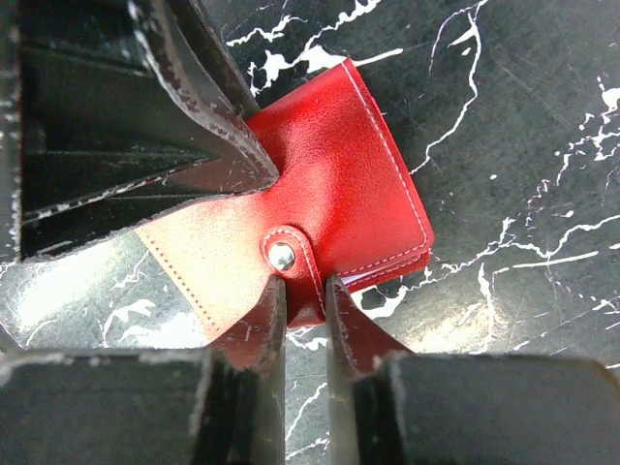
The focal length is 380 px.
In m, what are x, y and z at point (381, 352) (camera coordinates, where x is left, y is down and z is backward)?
(-0.013, 0.023, -0.076)

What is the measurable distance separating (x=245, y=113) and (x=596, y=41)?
0.383 ft

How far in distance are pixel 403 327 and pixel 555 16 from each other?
0.122 m

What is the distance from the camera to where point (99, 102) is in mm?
67

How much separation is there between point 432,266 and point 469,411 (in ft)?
0.401

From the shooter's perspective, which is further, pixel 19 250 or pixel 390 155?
pixel 390 155

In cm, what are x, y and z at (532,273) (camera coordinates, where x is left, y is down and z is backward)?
(-8.3, 1.4, -14.2)

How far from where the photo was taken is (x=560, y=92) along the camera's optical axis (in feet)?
0.413

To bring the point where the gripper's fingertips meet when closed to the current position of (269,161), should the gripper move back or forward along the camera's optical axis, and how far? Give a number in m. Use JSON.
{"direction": "back", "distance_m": 0.027}

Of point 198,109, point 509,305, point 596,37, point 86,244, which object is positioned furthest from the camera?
point 509,305

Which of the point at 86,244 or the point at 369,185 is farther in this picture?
the point at 369,185

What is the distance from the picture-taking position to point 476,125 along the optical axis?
5.24 inches

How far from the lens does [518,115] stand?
130mm

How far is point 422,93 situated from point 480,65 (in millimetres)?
20

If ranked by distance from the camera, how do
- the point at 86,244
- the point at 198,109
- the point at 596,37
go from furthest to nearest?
the point at 596,37
the point at 86,244
the point at 198,109

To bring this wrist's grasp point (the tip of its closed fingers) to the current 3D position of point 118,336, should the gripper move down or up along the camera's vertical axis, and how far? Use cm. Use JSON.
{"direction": "down", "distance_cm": 3.0}

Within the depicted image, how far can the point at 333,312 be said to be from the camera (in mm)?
103

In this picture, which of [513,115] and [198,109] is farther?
[513,115]

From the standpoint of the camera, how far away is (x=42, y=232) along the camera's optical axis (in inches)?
3.51

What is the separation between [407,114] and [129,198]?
9.7 cm

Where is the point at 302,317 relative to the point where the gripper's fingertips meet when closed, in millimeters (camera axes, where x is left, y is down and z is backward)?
(2, 10, 9)

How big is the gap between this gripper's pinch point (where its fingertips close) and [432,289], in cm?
4.9

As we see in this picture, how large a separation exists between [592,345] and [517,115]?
3.66 inches

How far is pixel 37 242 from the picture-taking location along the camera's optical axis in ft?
0.290

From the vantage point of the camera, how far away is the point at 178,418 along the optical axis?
3.2 centimetres

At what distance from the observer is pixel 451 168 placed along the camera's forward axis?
0.453 ft

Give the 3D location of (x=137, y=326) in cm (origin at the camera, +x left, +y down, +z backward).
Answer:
(8.6, 4.4, -18.3)
